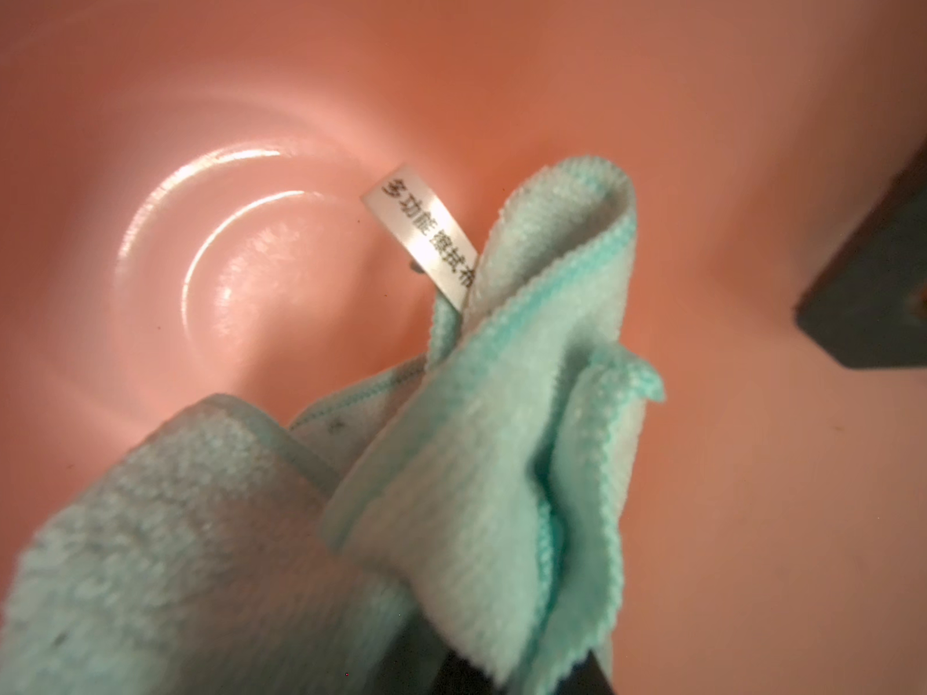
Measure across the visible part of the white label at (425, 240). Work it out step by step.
Real size ≈ 1.2 cm
Edges: (410, 253), (452, 217)
Size in pixels = √((452 − 410)² + (253 − 217)²) = 55 px
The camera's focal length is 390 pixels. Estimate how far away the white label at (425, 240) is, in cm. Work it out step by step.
Depth = focal length × real size / size in pixels = 390 × 1.2 / 55 = 8.5 cm
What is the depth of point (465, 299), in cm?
8.9
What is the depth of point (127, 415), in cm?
13.2
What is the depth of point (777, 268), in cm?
7.2
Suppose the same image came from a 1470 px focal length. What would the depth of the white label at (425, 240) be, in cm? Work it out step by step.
Depth = focal length × real size / size in pixels = 1470 × 1.2 / 55 = 32.1 cm
